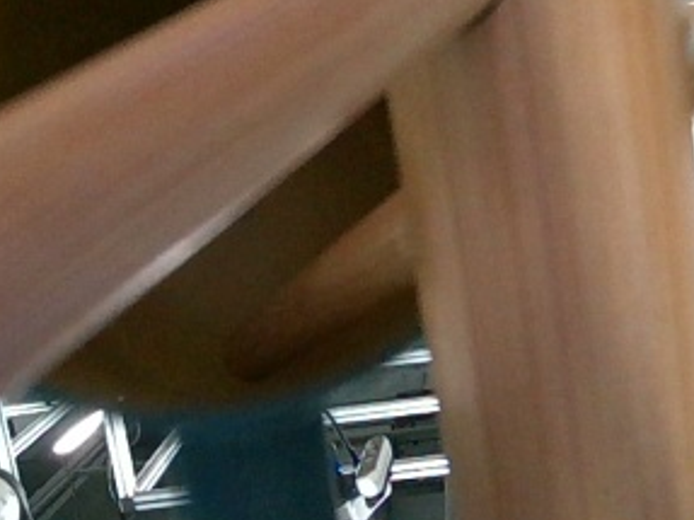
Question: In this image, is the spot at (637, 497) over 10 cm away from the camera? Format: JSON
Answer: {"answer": false}

